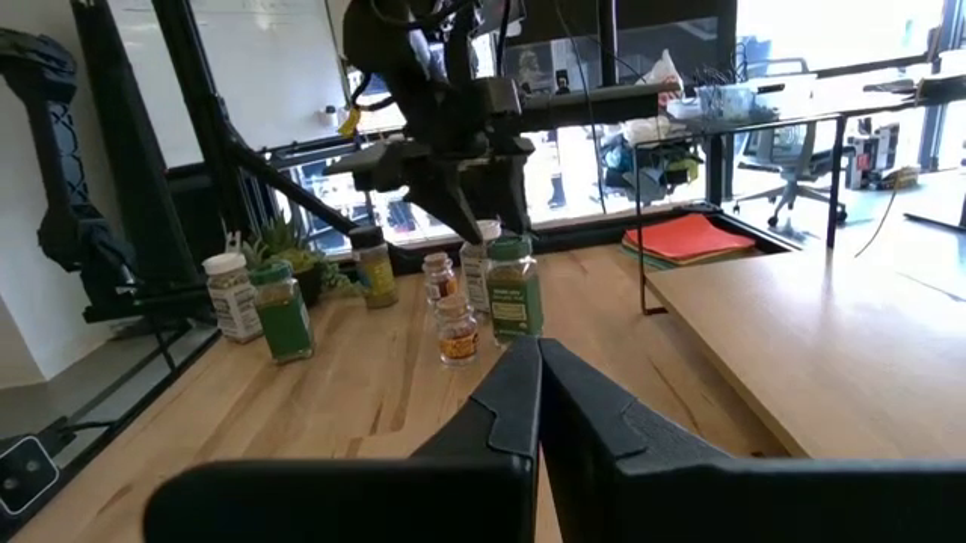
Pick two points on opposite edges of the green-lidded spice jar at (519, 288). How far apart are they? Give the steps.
Real span ≈ 5.3 cm
Endpoints: (487, 293), (540, 286)
Apparent span = sqrt((540 - 487)^2 + (293 - 286)^2) = 53 px
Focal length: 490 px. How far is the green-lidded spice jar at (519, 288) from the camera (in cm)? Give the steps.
Distance from the camera = focal length * real span / apparent span = 490 * 5.3 / 53 = 49.0 cm
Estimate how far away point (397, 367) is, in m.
0.499
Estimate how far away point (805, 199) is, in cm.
324.4
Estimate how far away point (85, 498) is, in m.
0.374
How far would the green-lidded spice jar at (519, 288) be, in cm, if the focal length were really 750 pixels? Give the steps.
Distance from the camera = focal length * real span / apparent span = 750 * 5.3 / 53 = 75.0 cm
